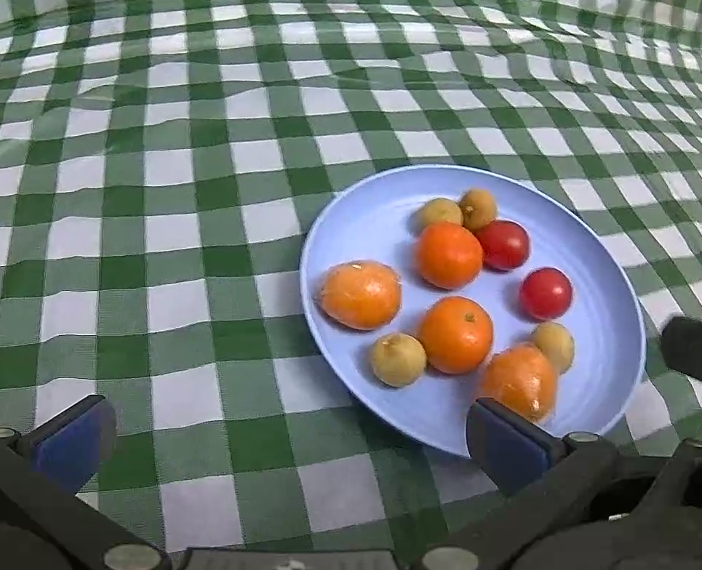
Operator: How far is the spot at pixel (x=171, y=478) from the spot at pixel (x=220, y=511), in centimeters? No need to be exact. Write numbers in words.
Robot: Three centimetres
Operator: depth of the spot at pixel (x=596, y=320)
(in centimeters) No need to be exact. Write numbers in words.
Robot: Thirty centimetres
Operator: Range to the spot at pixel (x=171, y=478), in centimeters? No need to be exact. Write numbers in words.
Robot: Twenty-one centimetres
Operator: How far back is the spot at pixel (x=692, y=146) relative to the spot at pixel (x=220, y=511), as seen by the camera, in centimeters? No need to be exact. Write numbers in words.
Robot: Twenty-six centimetres
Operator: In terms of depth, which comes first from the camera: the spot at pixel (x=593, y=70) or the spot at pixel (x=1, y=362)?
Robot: The spot at pixel (x=1, y=362)
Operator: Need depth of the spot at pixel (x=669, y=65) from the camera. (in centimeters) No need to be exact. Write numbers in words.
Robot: Fifty-eight centimetres
